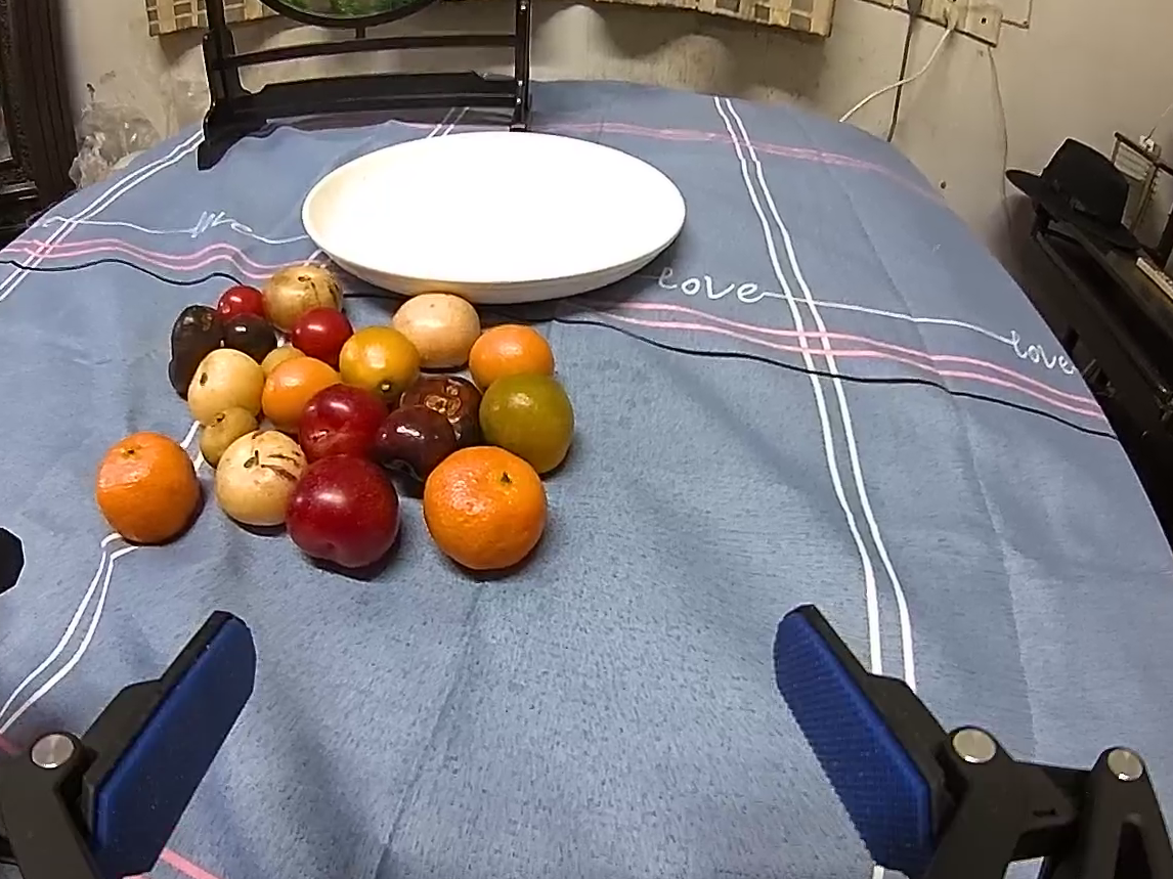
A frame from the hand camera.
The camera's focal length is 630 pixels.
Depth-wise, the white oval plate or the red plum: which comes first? red plum
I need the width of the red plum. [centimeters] 4.1
